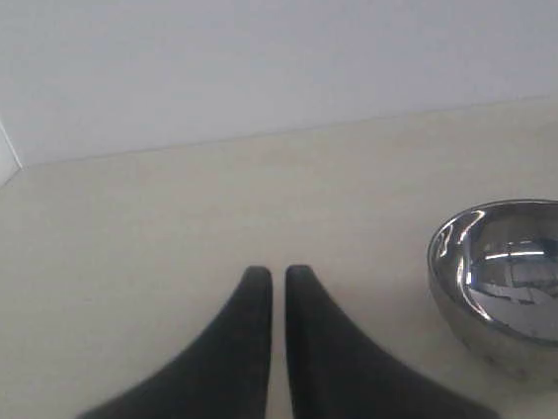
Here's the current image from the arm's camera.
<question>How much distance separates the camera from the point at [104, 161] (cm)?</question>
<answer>The estimated depth of the point at [104, 161] from the camera is 71.4 cm.</answer>
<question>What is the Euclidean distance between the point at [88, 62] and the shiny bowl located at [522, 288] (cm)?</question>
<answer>The shiny bowl located at [522, 288] lies at a distance from the point at [88, 62] of about 57.8 cm.</answer>
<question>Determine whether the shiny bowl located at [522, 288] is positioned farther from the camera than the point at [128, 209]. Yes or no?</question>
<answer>No.</answer>
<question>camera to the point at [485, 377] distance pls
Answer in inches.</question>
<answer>The point at [485, 377] is at a depth of 12.4 in.</answer>
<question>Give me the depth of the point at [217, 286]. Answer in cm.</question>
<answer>The depth of the point at [217, 286] is 43.4 cm.</answer>
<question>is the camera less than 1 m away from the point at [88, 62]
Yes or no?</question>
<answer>Yes.</answer>
